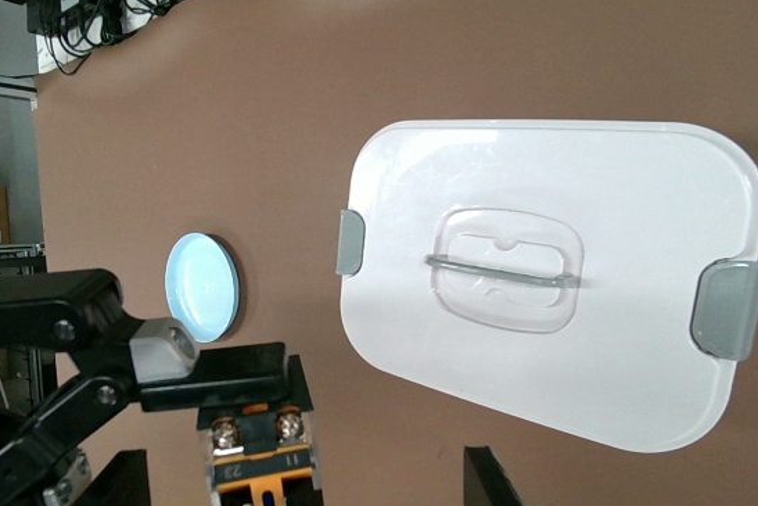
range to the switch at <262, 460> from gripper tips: 4 cm
